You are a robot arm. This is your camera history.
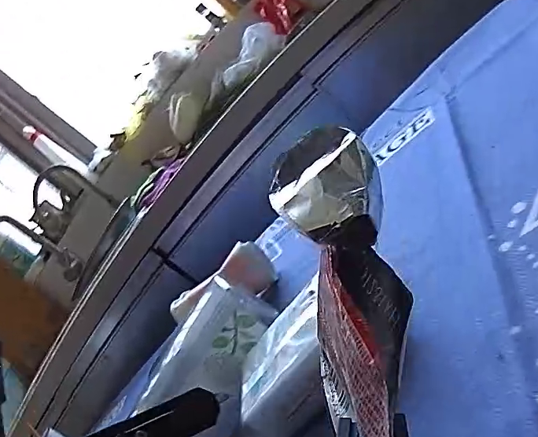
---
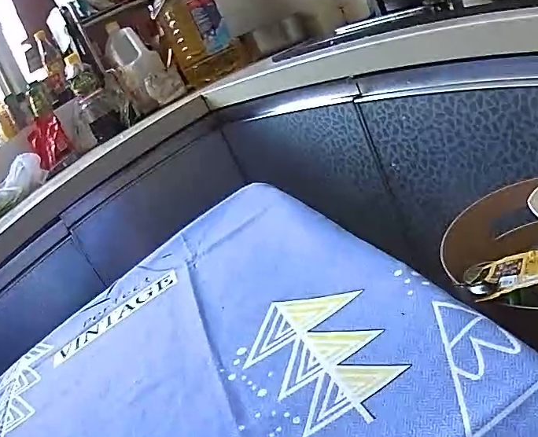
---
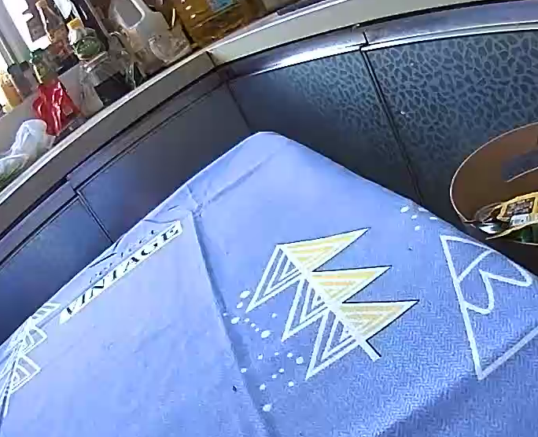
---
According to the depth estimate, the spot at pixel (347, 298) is 28.2 cm from the camera.
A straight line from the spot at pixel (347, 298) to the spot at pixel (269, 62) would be 67.1 cm long.
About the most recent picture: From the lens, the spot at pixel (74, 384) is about 37.4 cm away.
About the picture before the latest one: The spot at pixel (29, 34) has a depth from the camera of 131.0 cm.
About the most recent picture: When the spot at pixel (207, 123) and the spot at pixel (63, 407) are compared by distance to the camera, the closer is the spot at pixel (63, 407).
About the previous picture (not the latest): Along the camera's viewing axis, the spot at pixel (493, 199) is 44.4 cm out.
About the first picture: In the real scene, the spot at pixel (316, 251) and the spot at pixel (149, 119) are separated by 101.9 cm, point to point.
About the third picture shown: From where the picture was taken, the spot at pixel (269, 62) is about 86.2 cm away.
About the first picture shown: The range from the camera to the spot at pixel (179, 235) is 86.5 cm.
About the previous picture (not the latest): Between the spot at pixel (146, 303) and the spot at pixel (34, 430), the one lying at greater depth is the spot at pixel (146, 303).
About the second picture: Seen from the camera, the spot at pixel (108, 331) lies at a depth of 48.2 cm.
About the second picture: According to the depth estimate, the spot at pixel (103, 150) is 96.2 cm from the camera.
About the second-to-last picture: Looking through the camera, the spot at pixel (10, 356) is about 76.8 cm away.
